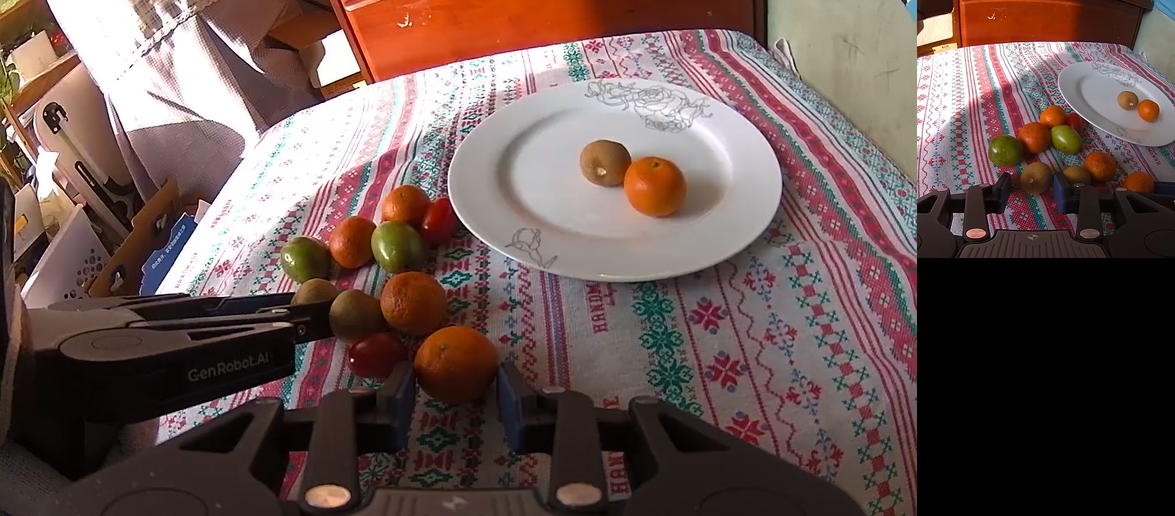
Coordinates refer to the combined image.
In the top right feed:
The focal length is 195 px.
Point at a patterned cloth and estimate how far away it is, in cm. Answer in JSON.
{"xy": [935, 116], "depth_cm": 22.2}
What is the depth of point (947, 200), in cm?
8.6
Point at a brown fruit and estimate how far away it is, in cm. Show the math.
Pixel: (1035, 178)
Endpoints: (1034, 194), (1037, 161)
Size in the image = √((1037 − 1034)² + (194 − 161)²) = 33 px
Actual size ≈ 2.8 cm
Depth = focal length × actual size / size in the image = 195 × 2.8 / 33 = 16.5 cm
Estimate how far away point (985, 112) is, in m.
0.235
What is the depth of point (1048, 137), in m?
0.192
